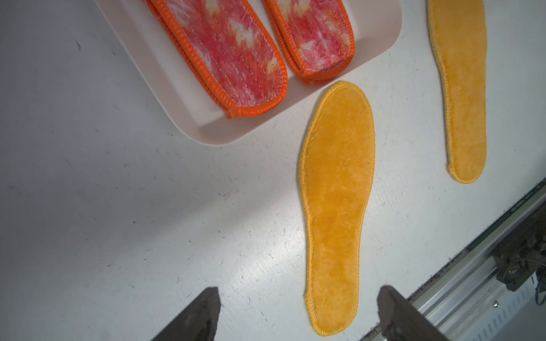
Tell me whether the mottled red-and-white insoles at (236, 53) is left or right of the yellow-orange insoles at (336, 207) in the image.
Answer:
left
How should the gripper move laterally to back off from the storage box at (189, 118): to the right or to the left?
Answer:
right
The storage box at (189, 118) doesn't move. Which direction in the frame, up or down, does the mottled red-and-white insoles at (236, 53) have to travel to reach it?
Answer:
down
